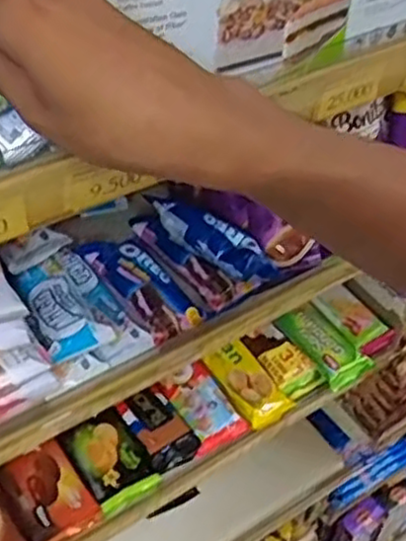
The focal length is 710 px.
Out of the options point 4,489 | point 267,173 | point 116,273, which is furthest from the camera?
point 4,489

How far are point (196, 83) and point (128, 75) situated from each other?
30mm

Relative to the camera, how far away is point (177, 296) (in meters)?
0.54

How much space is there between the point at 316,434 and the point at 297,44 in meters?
0.71

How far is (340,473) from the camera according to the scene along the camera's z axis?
3.249 ft

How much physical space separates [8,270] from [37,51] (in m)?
0.27

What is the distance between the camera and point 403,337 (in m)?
0.79

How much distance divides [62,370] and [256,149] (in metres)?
0.26

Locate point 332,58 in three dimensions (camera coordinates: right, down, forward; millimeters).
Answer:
(77, -127, 420)

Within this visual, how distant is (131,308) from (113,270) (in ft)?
0.13

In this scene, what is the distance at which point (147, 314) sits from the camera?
535 millimetres

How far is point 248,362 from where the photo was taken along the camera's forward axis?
74.1 cm

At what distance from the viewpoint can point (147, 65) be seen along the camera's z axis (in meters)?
0.29

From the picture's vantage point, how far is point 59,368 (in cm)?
49.5

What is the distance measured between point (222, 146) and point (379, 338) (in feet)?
1.77

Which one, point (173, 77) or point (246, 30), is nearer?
point (173, 77)

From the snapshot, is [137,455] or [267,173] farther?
[137,455]

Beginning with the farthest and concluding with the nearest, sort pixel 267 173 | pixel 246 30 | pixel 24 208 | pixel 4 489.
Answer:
pixel 4 489 → pixel 246 30 → pixel 24 208 → pixel 267 173

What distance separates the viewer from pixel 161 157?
298 mm

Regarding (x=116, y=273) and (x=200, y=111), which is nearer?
(x=200, y=111)

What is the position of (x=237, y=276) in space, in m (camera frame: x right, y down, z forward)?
(0.027, 0.005, 0.544)

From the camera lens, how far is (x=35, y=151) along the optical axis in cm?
34.6

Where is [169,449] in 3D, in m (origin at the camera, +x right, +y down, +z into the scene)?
(-0.031, 0.168, 0.666)
